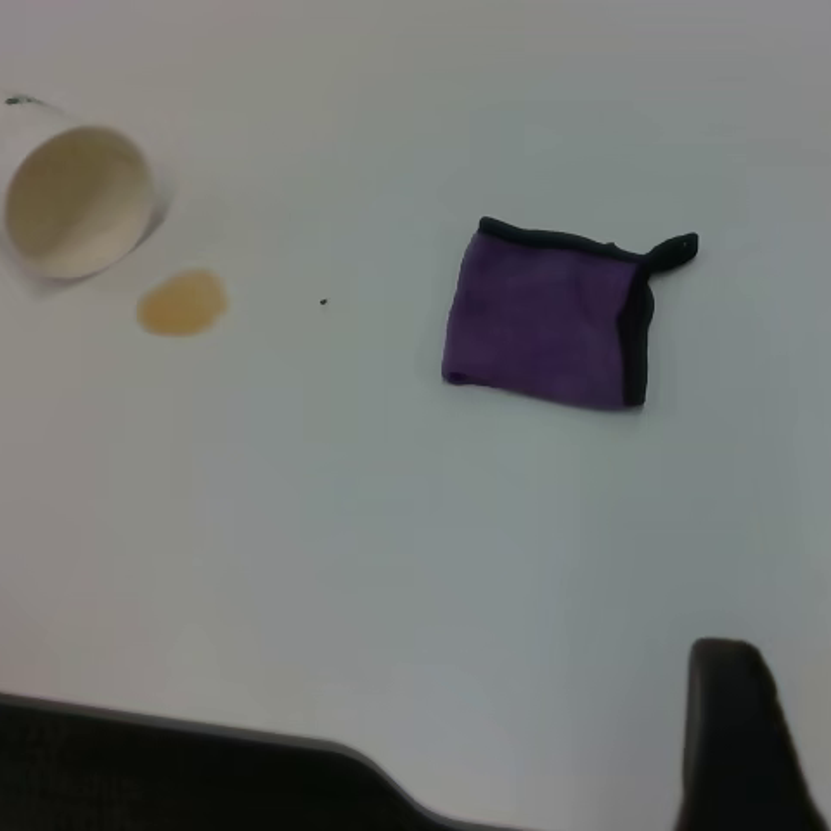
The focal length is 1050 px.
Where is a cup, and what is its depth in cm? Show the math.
Pixel: (61, 182)
Edge pixels: (19, 259), (75, 117)
Size in the image = √((75 - 19)² + (259 - 117)²) = 153 px
Real size ≈ 8.6 cm
Depth = focal length · real size / size in the image = 1050 · 8.6 / 153 = 59.0 cm
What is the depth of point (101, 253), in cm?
61.4
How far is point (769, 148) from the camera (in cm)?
67.4
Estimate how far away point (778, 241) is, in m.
0.631
